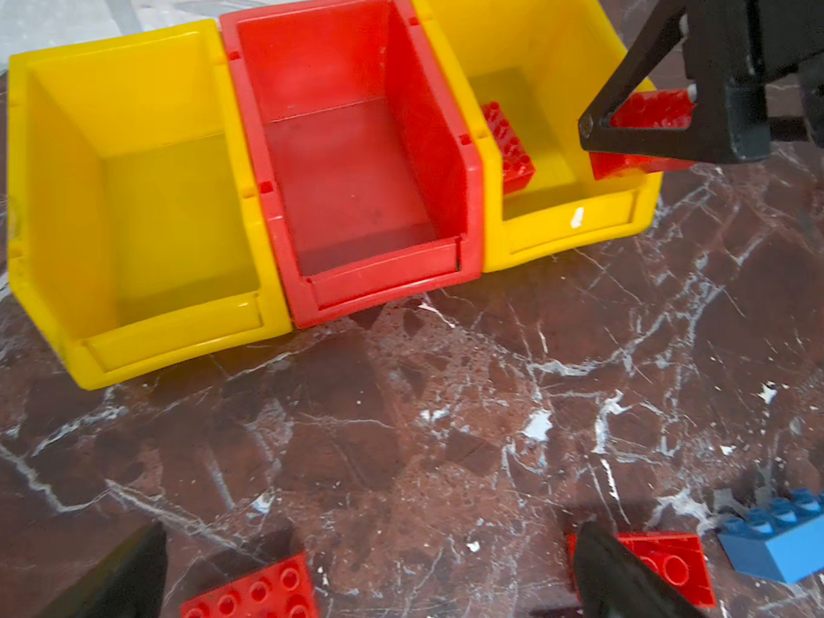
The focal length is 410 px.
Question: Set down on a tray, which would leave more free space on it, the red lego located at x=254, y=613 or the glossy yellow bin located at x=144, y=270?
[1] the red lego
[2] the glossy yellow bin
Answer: [1]

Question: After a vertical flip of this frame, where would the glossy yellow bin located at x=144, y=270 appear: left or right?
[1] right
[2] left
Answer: [2]

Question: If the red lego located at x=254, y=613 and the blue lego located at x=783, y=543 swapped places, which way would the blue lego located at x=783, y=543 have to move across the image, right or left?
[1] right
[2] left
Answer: [2]

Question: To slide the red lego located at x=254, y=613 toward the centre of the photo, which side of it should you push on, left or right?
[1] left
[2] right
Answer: [1]

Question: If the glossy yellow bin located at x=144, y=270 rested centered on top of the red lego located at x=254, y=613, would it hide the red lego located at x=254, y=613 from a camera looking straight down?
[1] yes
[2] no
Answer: [1]

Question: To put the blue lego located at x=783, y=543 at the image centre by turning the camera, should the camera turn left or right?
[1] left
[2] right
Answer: [2]

